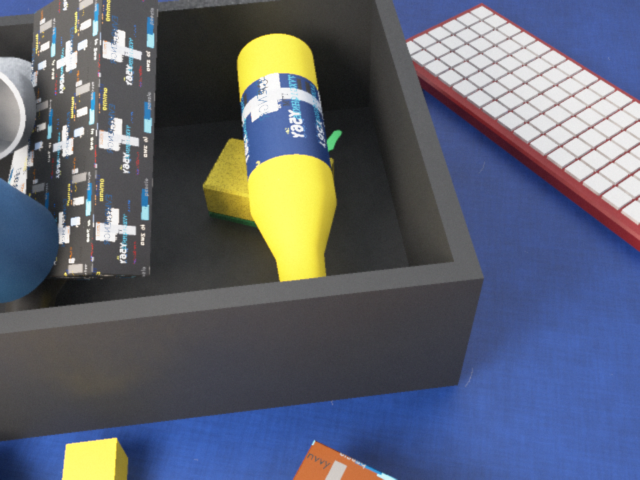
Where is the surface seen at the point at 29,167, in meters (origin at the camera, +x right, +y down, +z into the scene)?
(-0.197, -0.049, 0.491)

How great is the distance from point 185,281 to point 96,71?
174mm

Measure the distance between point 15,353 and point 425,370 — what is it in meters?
0.244

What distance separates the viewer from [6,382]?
41.6cm

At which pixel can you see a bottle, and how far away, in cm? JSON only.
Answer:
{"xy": [286, 153], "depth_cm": 49.0}

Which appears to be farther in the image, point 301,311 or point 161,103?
point 161,103

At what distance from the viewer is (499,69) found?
2.204ft

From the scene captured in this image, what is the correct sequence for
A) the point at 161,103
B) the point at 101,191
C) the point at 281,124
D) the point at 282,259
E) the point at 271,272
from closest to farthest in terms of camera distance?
the point at 101,191
the point at 282,259
the point at 281,124
the point at 271,272
the point at 161,103

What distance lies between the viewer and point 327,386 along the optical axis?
46.5 cm

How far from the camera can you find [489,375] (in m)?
0.490

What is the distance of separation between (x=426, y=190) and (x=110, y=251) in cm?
19.6

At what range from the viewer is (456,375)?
475 millimetres

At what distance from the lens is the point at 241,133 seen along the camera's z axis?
25.46 inches

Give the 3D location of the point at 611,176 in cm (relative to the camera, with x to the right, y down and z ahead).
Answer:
(23.3, -5.1, 58.1)

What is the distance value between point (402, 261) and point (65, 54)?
276 millimetres

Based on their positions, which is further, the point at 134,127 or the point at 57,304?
the point at 57,304

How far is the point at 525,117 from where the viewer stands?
0.629m

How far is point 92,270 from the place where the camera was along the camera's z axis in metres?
0.423
